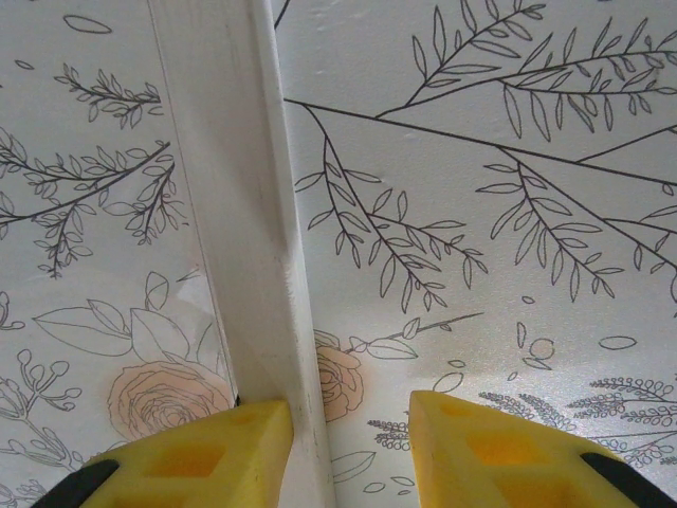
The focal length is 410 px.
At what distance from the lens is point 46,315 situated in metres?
0.10

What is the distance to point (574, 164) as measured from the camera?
8.0cm

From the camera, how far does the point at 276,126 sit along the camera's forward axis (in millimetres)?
81

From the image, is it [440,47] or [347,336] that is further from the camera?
[347,336]

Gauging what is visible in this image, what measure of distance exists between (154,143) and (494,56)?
69 millimetres

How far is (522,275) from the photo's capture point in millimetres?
90

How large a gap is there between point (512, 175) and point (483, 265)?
0.065 ft

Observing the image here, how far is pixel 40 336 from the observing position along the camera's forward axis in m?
0.11

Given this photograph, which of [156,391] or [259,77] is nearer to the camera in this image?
[259,77]

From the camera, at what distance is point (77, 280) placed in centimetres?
10.0

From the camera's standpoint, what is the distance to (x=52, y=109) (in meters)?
0.08

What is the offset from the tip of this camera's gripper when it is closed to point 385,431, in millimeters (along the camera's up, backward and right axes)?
(-12, -16, 11)

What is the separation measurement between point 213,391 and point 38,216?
0.06 m

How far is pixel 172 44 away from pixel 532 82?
67mm

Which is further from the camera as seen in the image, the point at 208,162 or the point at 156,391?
the point at 156,391

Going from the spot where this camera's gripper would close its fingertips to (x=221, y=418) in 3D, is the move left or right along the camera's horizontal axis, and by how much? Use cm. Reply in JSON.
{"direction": "left", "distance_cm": 2.4}

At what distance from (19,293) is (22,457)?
6.0 cm

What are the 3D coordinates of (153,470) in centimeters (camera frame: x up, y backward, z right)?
(-3.3, -6.2, -2.9)

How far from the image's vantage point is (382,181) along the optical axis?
3.33 inches

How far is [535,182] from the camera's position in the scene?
82 mm

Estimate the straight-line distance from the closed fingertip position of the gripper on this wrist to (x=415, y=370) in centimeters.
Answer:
2.0

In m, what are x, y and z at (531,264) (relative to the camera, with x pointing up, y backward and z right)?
(-0.002, -0.089, 0.041)

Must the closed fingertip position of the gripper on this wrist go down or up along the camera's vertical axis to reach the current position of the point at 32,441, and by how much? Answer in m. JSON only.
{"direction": "down", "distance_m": 0.021}

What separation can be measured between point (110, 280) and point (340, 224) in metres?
0.06

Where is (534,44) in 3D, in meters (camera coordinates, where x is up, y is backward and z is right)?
(0.037, -0.073, 0.035)
